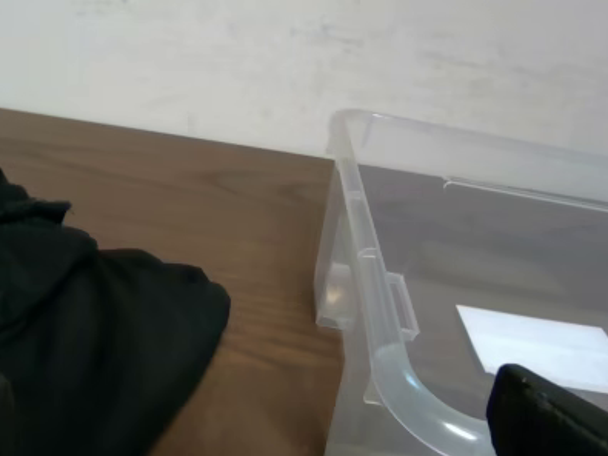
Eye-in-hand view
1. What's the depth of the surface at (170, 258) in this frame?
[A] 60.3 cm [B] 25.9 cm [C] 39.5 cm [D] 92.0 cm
C
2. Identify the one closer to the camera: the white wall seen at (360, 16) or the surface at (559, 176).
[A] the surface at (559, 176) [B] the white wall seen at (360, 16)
A
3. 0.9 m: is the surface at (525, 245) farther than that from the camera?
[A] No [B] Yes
A
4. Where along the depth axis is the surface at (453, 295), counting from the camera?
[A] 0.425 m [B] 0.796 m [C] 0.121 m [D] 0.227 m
A
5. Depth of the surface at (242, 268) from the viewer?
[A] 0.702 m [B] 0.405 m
B
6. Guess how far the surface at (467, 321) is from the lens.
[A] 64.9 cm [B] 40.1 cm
B
